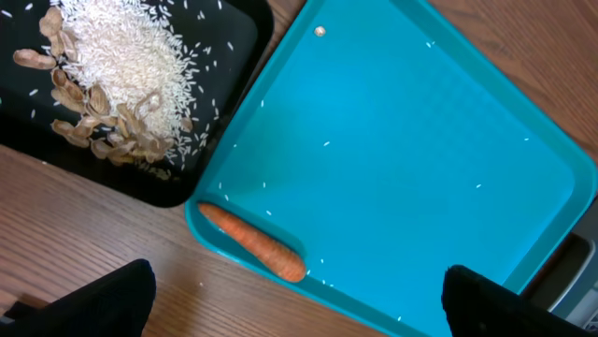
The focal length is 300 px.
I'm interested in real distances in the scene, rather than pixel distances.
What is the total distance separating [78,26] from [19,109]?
8.4 centimetres

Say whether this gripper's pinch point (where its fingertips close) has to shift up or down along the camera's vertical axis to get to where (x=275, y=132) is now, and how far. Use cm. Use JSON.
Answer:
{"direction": "up", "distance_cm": 6.8}

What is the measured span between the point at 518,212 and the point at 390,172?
0.602 ft

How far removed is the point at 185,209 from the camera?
0.275 meters

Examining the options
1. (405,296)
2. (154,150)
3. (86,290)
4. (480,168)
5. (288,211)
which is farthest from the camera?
(405,296)

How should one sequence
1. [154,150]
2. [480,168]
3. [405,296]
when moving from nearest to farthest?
[154,150] < [480,168] < [405,296]

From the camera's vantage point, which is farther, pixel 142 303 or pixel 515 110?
pixel 515 110

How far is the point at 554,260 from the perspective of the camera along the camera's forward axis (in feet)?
1.296

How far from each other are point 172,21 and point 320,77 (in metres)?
0.134

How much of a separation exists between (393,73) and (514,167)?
0.620 ft

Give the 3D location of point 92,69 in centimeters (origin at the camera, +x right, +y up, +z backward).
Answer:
(-16.9, 8.1, -24.5)

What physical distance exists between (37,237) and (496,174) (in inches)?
18.63

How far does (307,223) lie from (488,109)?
22.8 cm

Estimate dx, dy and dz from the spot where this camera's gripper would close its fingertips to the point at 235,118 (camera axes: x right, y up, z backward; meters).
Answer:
(-0.055, 0.078, -0.172)

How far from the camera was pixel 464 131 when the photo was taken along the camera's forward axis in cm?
32.4

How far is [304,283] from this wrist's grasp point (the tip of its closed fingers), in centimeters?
24.5

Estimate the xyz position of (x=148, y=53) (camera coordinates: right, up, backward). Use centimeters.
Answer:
(-12.6, 9.6, -25.1)

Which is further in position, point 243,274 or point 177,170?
point 243,274

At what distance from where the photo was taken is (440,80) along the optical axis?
30.5 centimetres

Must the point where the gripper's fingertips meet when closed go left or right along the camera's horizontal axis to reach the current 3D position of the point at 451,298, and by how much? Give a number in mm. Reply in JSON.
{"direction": "right", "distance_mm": 47}

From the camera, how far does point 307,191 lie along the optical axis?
0.307 m

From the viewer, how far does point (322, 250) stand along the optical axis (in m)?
0.328

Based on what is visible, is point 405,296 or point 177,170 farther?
point 405,296

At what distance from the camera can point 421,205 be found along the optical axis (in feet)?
1.106

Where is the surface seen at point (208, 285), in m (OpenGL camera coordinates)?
(-0.095, -0.122, -0.317)

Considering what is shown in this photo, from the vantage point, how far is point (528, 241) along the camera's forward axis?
0.380m

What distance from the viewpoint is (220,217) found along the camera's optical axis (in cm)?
28.2
